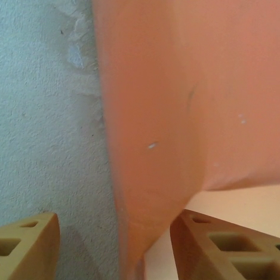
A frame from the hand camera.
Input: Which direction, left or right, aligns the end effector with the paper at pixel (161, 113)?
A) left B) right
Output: B
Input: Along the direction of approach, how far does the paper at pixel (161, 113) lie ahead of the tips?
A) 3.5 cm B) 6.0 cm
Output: A
